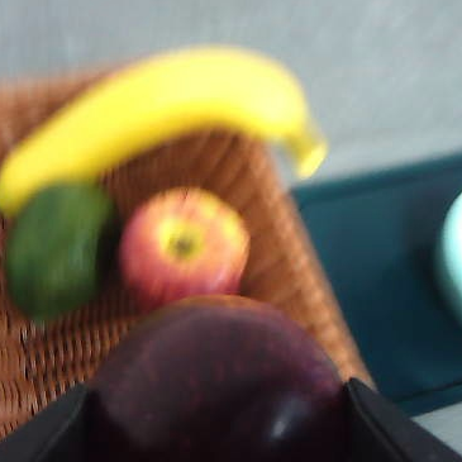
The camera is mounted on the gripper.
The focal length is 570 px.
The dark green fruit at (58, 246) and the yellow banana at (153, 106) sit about 9 centimeters from each other.
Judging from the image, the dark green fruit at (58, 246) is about 8 centimeters long.
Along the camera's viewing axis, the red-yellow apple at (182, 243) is 30 centimeters out.
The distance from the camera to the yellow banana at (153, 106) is 32 centimeters.
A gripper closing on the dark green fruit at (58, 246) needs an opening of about 5 centimeters.
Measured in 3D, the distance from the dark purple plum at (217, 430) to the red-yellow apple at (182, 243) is 20 centimeters.
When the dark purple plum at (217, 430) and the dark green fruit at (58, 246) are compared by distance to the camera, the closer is the dark purple plum.
